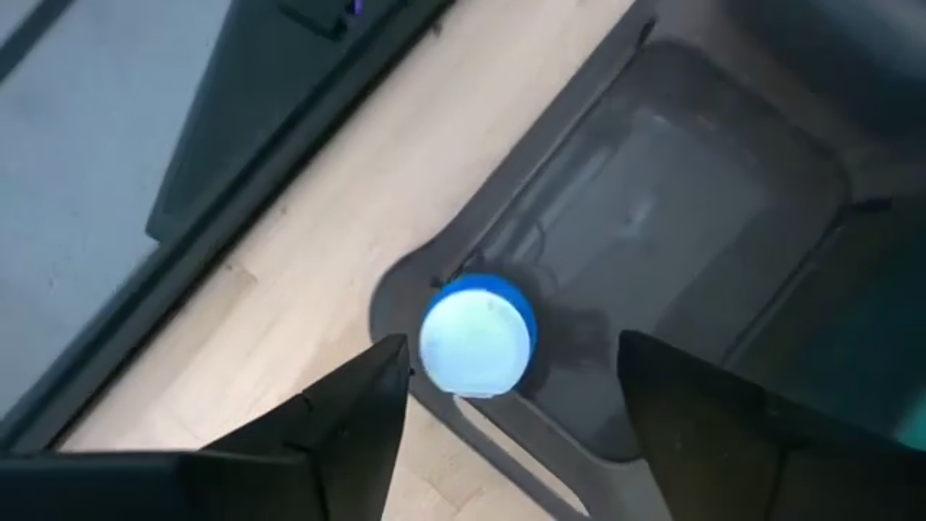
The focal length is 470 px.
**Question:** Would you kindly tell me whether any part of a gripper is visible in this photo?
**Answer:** Yes, it is.

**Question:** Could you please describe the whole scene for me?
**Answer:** The view looks down past two dark gripper fingers at a pale, wood-like surface with a dark grey tray or bin on the right. A round object with a white face and a blue edge is near the corner of the tray. On the left, a dark bar or edge runs diagonally, with a grey-blue area beyond it.

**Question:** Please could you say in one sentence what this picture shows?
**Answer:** A dark two-fingered gripper is above a round blue and white object near the corner of a dark grey bin on a light wooden-looking surface.

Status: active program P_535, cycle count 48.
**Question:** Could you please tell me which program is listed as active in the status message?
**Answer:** The active program is P_535.

**Question:** How long is a straight line from the fingertips to the point near column 478, row 336? In millimeters, please. No need to be exact. Reply in plain English.
**Answer:** 8 millimeters.

